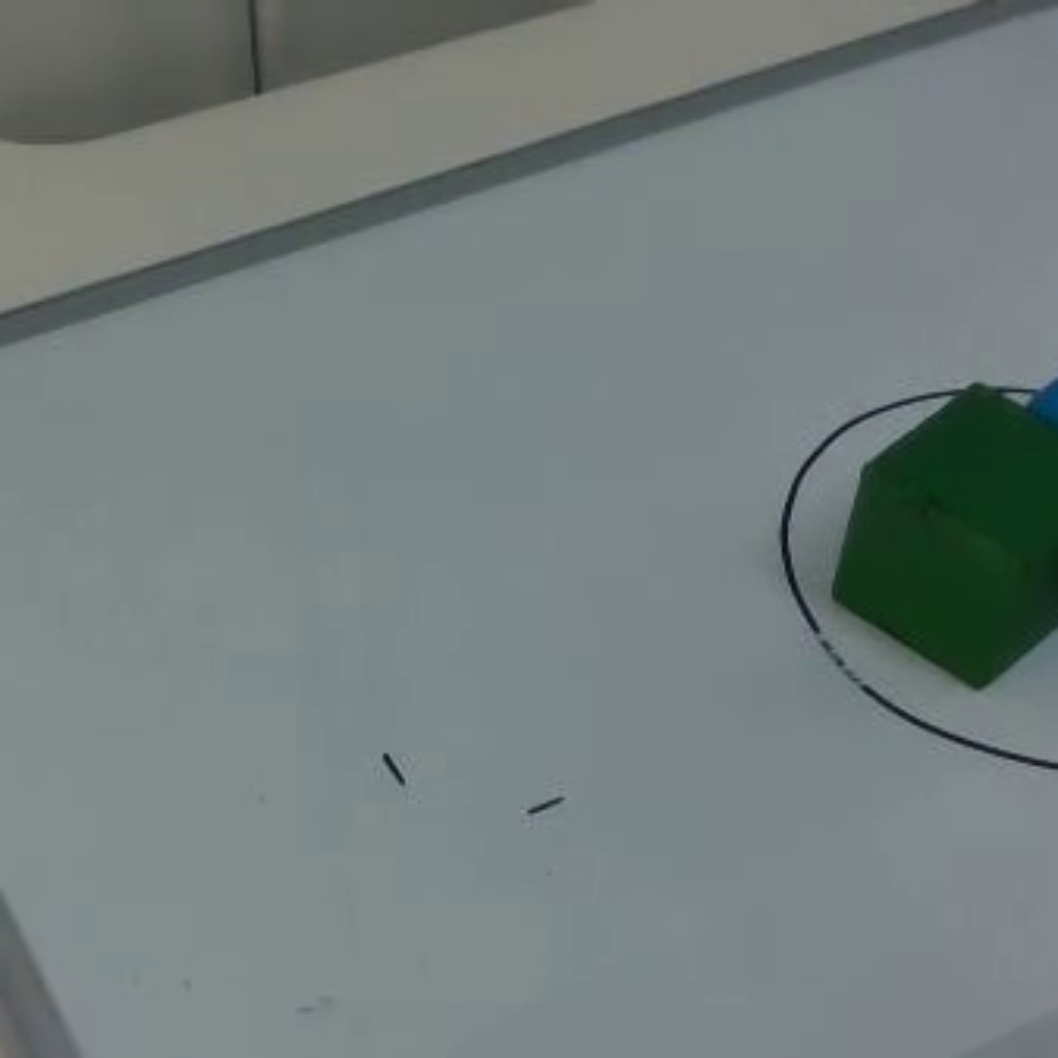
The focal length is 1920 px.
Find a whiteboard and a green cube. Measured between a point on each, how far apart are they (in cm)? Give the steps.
Whiteboard: pixel (243, 572), depth: about 55.9 cm
Green cube: pixel (990, 510), depth: about 48.7 cm
Gap across the image: about 19.0 cm
Depth gap = 55.9 - 48.7 = 7.2 cm
Straight-line distance = sqrt(gap across the image^2 + depth gap^2) = sqrt(19.0^2 + 7.2^2) = 20.3 cm
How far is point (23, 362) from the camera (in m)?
0.629
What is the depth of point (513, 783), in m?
0.501
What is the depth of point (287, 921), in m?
0.474
